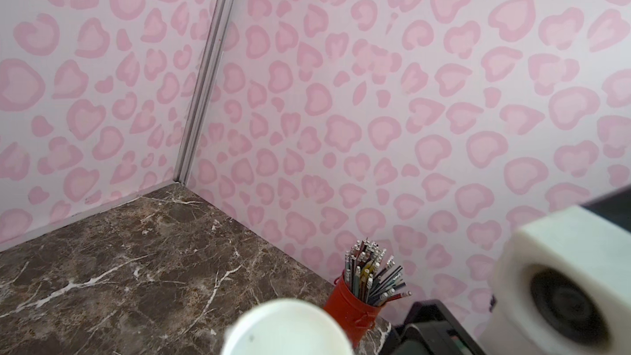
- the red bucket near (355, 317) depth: 21 in.
